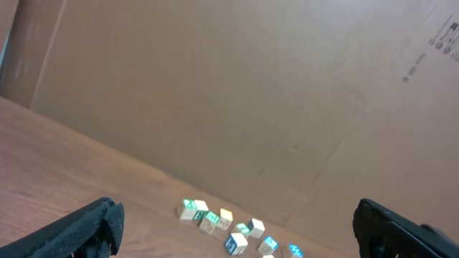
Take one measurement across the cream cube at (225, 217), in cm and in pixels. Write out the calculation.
True size ≈ 4.1 cm
Endpoints: (223, 228), (227, 210)
Size in pixels = sqrt((227 - 223)^2 + (228 - 210)^2) = 18 px
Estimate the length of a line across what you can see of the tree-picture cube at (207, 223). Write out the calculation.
True size ≈ 4.1 cm
Endpoints: (204, 230), (214, 213)
Size in pixels = sqrt((214 - 204)^2 + (230 - 213)^2) = 20 px
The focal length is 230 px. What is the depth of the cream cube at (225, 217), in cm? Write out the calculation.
Depth = focal length * true size / size in pixels = 230 * 4.1 / 18 = 52.4 cm
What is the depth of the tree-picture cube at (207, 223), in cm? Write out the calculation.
Depth = focal length * true size / size in pixels = 230 * 4.1 / 20 = 47.1 cm
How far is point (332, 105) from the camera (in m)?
0.600
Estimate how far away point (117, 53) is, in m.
0.580
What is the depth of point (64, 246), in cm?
7.0
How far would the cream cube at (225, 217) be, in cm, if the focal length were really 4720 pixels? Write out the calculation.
Depth = focal length * true size / size in pixels = 4720 * 4.1 / 18 = 1075.1 cm
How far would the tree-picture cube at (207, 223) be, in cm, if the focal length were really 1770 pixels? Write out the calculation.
Depth = focal length * true size / size in pixels = 1770 * 4.1 / 20 = 362.8 cm
